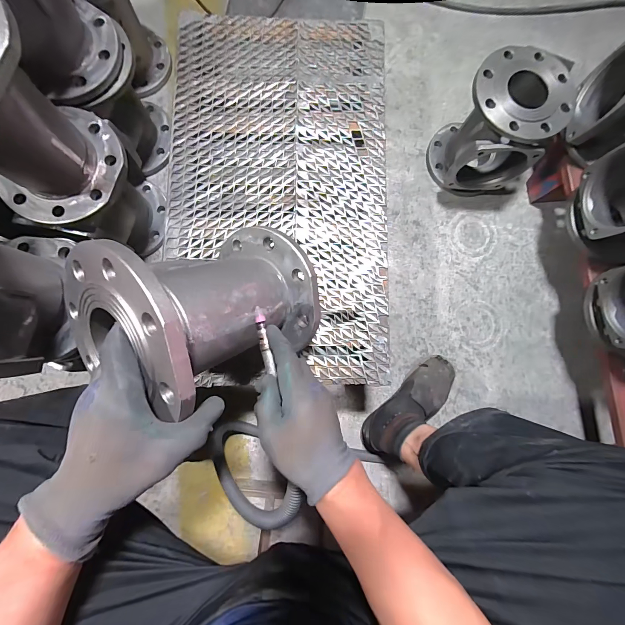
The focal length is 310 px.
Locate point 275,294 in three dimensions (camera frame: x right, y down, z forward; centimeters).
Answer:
(-4.7, -2.3, 39.4)

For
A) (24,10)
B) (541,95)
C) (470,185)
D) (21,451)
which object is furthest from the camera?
(470,185)

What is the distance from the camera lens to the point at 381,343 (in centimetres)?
52.9

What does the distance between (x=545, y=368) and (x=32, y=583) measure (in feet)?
3.12

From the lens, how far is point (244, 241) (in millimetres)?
437

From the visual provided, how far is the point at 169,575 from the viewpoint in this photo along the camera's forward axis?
0.33 m

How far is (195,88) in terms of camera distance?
1.833ft

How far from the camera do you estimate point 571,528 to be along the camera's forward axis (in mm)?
285

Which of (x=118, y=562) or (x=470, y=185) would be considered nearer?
(x=118, y=562)

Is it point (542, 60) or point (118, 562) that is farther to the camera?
point (542, 60)

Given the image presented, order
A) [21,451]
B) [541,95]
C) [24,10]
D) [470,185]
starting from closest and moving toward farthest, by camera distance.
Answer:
[21,451], [24,10], [541,95], [470,185]

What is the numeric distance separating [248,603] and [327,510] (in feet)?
0.44

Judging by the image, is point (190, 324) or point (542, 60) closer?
point (190, 324)

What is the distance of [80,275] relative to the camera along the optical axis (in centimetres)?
29.2

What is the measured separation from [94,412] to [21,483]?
5.01 inches

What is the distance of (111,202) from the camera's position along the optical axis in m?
0.50

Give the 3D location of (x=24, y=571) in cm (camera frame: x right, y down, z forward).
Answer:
(-19.8, 17.9, 21.1)

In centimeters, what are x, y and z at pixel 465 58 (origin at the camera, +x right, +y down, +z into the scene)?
(40.4, -67.1, 80.8)

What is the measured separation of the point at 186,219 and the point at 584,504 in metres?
0.64

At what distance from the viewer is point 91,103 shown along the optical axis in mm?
518

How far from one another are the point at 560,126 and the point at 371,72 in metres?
0.36

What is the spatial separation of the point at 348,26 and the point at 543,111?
400 millimetres

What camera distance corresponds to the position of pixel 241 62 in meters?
0.57
